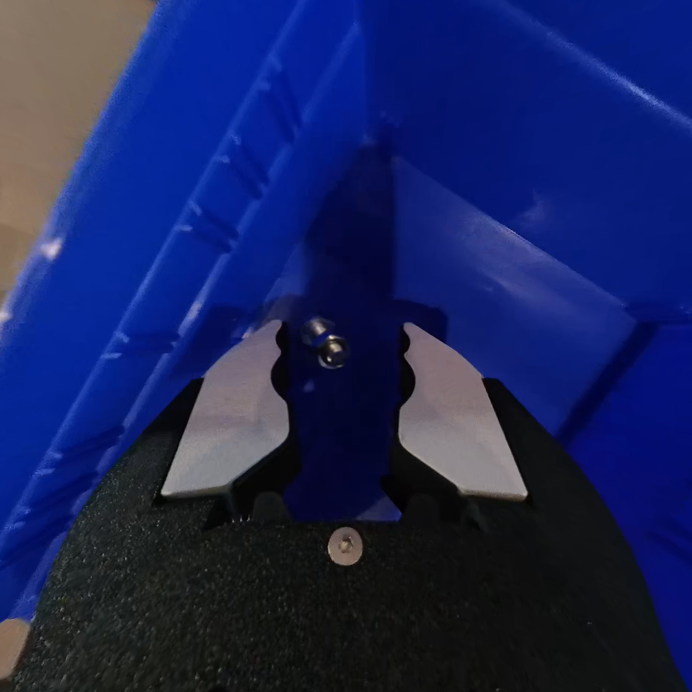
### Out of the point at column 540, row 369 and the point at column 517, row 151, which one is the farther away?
point at column 540, row 369

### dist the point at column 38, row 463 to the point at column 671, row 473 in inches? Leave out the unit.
8.9

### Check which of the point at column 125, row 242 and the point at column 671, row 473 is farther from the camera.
point at column 671, row 473

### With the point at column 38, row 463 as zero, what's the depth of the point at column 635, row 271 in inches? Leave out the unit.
1.4

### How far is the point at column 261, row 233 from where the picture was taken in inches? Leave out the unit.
4.8

